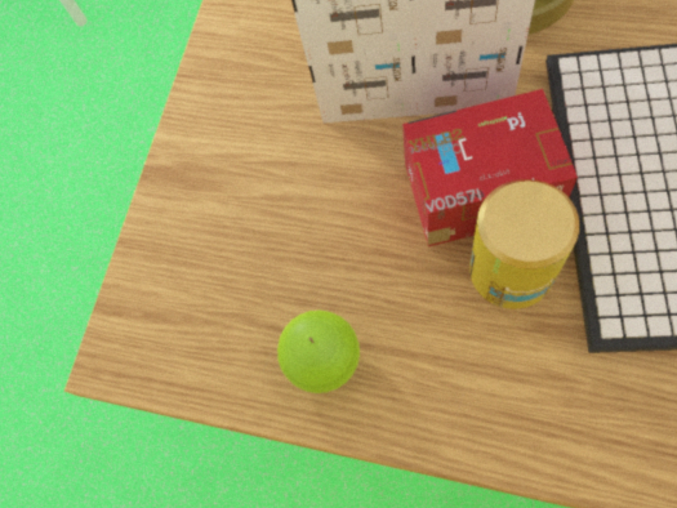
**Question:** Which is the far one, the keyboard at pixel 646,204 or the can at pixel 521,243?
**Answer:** the keyboard

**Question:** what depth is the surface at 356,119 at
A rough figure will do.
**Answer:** 27 in

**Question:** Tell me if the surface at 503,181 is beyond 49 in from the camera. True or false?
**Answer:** false

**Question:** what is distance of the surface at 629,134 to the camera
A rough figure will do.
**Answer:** 24 in

